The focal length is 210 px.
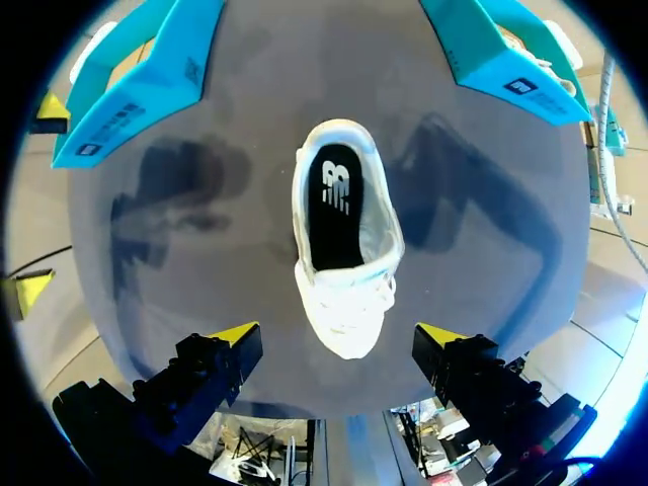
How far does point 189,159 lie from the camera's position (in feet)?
0.776

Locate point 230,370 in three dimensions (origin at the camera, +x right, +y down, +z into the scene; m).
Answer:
(-0.045, 0.050, 0.070)

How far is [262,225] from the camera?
0.268 metres

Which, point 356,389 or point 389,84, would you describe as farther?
point 356,389

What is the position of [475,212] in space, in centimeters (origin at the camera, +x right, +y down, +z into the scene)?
(21.7, -5.9, 28.6)

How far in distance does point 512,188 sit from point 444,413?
2260 millimetres

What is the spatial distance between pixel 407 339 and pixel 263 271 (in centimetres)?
25.7

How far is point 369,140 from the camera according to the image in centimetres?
15.3

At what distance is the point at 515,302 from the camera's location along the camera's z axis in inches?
13.36

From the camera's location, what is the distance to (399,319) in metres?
0.316

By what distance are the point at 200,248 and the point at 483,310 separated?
0.501 m

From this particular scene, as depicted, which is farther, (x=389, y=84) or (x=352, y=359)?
(x=352, y=359)

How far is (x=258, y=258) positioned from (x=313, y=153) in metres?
0.169

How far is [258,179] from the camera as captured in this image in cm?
25.4

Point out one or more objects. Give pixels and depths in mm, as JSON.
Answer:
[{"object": "shoe", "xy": [345, 234], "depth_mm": 239}]

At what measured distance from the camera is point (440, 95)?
240mm

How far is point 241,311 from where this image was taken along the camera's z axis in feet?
0.966

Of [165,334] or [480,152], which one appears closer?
[480,152]
